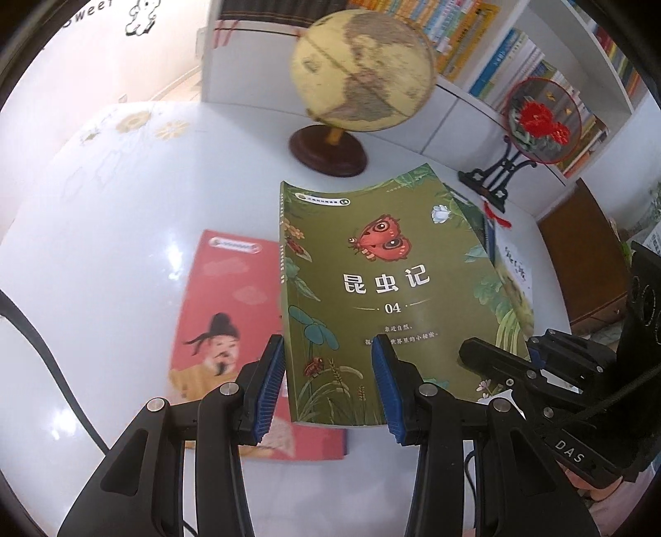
Question: i need the depth for the spot at (261, 295)
In centimetres, please.
Answer: around 23.6 cm

Question: The white table at (123, 248) is how far from the spot at (125, 173) in centimetres?
Answer: around 13.4 cm

Question: Measure the spot at (287, 145) to the spot at (133, 274), straight line. In centimetres, please.
Answer: around 29.4 cm

Question: Locate an olive-green book with one point.
Answer: (384, 285)

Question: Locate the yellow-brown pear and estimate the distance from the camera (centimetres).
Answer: I'd need a view that shows the yellow-brown pear, and this one doesn't.

